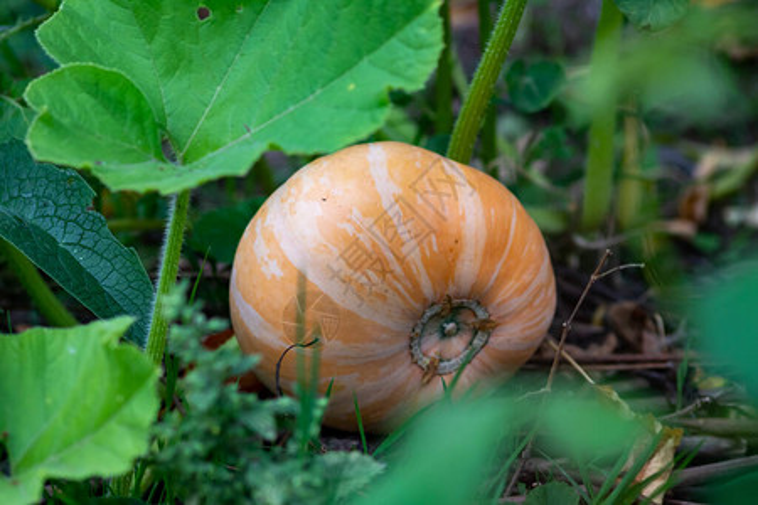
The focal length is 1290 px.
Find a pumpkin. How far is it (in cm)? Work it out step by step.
Location: (391, 280)
Endpoints: (233, 287), (553, 276)
Size in the image = sqrt((553 - 233)^2 + (287 - 276)^2) = 320 px
True size: about 23.8 cm
Distance = focal length * true size / size in the image = 1290 * 23.8 / 320 = 95.9 cm
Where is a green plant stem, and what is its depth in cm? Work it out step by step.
Location: (167, 275)
Endpoints: (154, 361), (184, 191)
Size in the image = sqrt((184 - 154)^2 + (361 - 191)^2) = 173 px
True size: about 12.2 cm
Distance = focal length * true size / size in the image = 1290 * 12.2 / 173 = 91.0 cm
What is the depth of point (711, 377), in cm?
109.5
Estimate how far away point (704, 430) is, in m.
0.992
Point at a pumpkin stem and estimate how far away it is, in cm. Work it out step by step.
Location: (450, 332)
Endpoints: (415, 362), (482, 307)
Size in the image = sqrt((482 - 415)^2 + (362 - 307)^2) = 87 px
True size: about 6.7 cm
Distance = focal length * true size / size in the image = 1290 * 6.7 / 87 = 99.3 cm
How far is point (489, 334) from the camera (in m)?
1.006
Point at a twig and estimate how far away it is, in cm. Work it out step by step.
Location: (571, 317)
Endpoints: (544, 388), (605, 249)
Size in the image = sqrt((605 - 544)^2 + (388 - 249)^2) = 152 px
True size: about 11.1 cm
Distance = focal length * true size / size in the image = 1290 * 11.1 / 152 = 94.2 cm
